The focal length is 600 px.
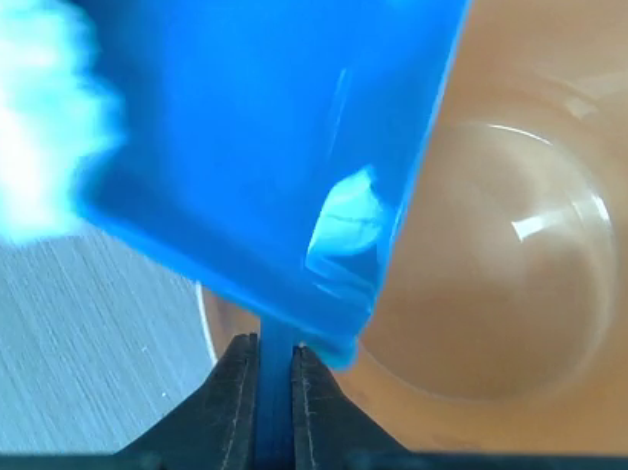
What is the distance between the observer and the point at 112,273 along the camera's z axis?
16.40 inches

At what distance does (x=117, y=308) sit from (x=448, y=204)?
0.770 ft

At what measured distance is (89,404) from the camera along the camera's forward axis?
1.348 feet

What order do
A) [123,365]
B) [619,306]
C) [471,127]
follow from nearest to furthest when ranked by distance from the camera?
[619,306], [471,127], [123,365]

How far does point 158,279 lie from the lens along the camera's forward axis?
413 millimetres

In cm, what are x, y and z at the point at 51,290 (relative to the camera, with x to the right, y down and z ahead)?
(-18.9, 3.9, 42.0)

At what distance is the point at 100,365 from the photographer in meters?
0.41

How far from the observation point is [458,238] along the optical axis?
357 millimetres

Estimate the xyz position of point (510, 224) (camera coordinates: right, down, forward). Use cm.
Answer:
(11.4, -0.6, 35.4)

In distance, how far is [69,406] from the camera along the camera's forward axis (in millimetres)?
412

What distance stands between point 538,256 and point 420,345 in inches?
3.30

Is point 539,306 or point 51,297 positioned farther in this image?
point 51,297

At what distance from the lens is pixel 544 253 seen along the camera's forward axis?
34.7cm

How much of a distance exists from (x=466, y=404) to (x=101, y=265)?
261mm

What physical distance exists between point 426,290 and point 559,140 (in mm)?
113

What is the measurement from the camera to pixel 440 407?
340 millimetres

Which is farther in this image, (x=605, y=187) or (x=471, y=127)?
(x=471, y=127)

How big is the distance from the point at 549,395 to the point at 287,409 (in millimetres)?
268

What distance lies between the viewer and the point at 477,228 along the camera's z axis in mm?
356

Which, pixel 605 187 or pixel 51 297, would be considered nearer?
pixel 605 187

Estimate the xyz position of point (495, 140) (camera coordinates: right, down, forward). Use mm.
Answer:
(106, -55, 361)

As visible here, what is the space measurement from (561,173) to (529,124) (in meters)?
0.03

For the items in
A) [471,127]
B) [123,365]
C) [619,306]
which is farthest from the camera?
[123,365]
